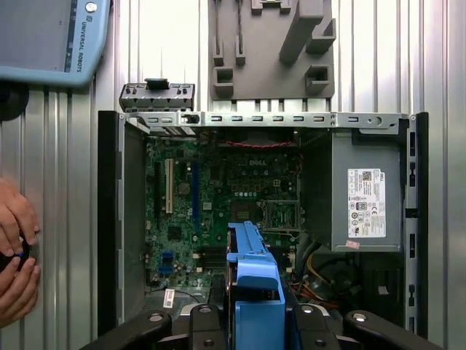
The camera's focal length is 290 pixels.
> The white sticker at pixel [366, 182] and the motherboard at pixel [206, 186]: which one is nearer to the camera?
The white sticker
